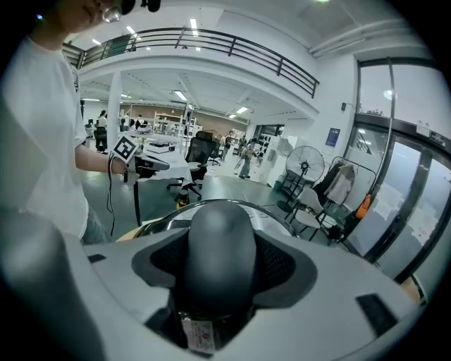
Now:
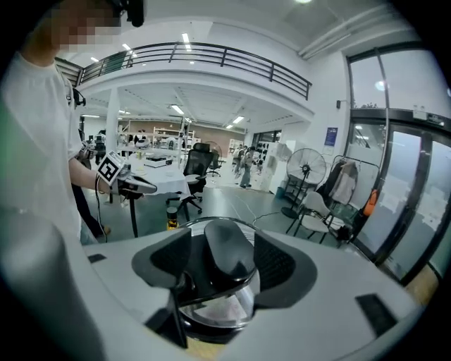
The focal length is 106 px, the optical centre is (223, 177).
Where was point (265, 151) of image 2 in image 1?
[266, 144]
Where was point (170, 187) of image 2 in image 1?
[173, 173]
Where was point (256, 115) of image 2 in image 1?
[261, 107]
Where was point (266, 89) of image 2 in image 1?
[272, 83]
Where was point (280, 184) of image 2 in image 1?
[278, 178]
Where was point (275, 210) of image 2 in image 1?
[271, 202]
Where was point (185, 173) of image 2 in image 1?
[187, 160]
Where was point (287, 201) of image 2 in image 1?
[283, 195]
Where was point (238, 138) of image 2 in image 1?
[240, 128]
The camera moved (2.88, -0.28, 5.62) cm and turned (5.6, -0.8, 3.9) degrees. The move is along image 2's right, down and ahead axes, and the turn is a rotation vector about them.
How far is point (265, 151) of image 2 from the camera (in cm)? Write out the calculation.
In image 1: (266, 144)
Lens distortion: small
Corrected for the turn = (266, 144) rotated by (-5.6, 0.8, -3.9) degrees = (265, 152)
Shift in y = 152 − 151 = 1 px, too small to triangulate
Depth by eye ≈ 543.0 cm
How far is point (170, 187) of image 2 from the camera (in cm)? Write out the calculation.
In image 1: (173, 173)
Lens distortion: small
Corrected for the turn = (173, 173) rotated by (-5.6, 0.8, -3.9) degrees = (175, 187)
Shift in x = 175 − 170 = 5 px, too small to triangulate
Depth by eye ≈ 96.7 cm
